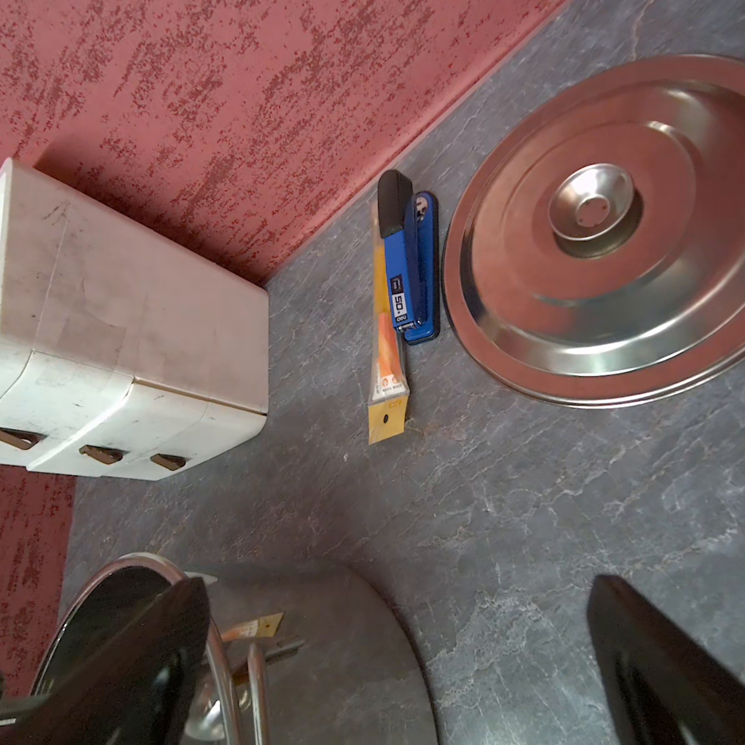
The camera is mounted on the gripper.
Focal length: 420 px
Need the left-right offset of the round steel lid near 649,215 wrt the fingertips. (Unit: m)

right: 0.173 m

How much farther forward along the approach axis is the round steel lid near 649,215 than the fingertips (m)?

0.236 m

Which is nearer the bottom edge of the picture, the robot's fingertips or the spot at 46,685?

the spot at 46,685

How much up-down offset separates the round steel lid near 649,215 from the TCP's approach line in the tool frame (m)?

up: 0.045 m

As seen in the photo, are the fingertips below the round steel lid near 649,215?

yes

